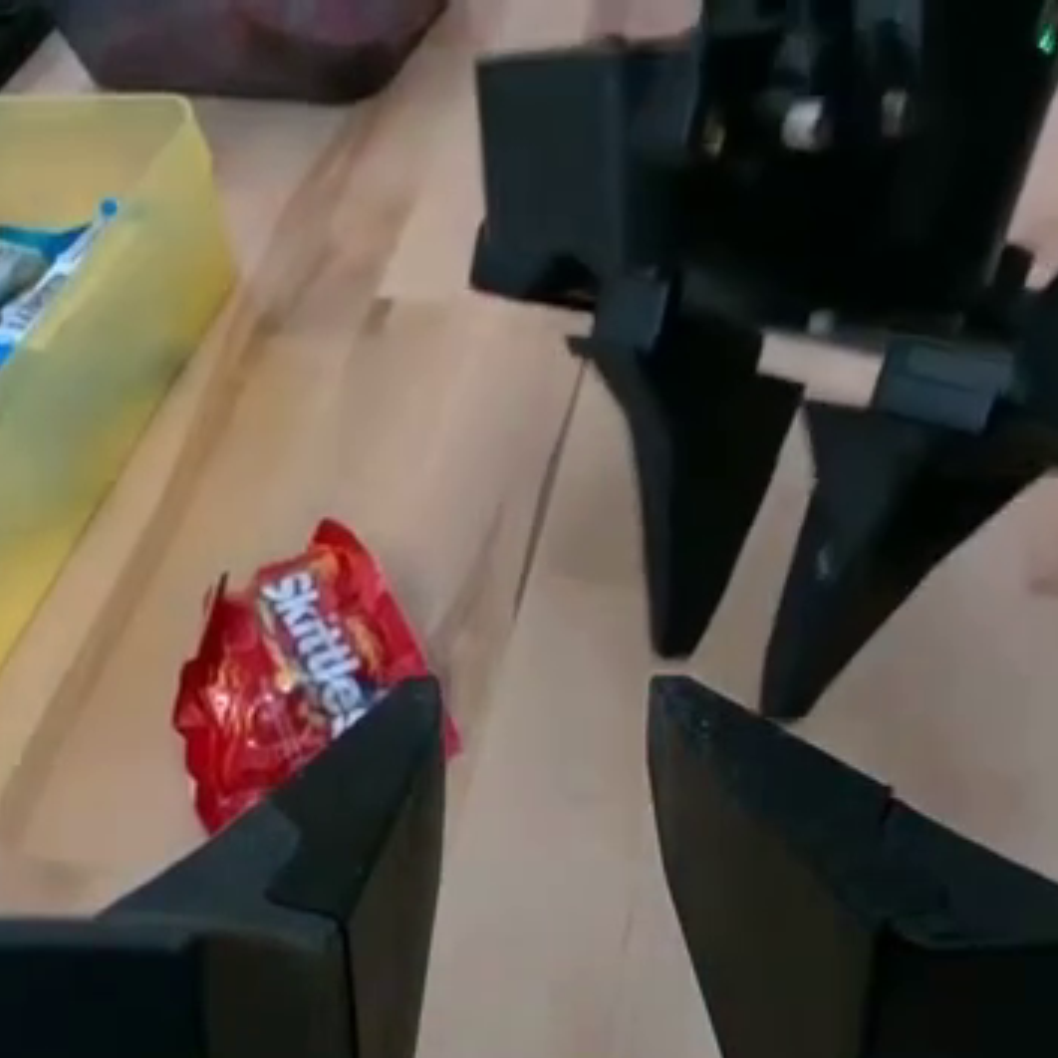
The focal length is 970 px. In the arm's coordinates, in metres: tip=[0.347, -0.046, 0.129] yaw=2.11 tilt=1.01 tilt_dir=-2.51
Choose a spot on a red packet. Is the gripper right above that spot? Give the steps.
Red packet: pixel (309, 644)
Going straight down, the gripper lands at: (599, 994)
Offset right in the image ≈ -0.073 m
Offset up in the image ≈ 0.093 m
Image right, in the arm's axes = (cos(yaw), sin(yaw)) = (cos(2.11), sin(2.11)) = (-0.513, 0.858)
Image up, in the arm's axes = (-sin(yaw), cos(yaw)) = (-0.858, -0.513)
Move = offset right × image right + offset up × image up = -0.073 × (-0.513, 0.858) + 0.093 × (-0.858, -0.513) = (-0.042, -0.110) m
Target = tip + move = (0.347, -0.046) + (-0.042, -0.110) = (0.305, -0.156) m
Length of the move = √((-0.042)² + (-0.110)²) = 0.118 m
Lined up (within 0.02 m)? 0.118 ≥ 0.02, so no
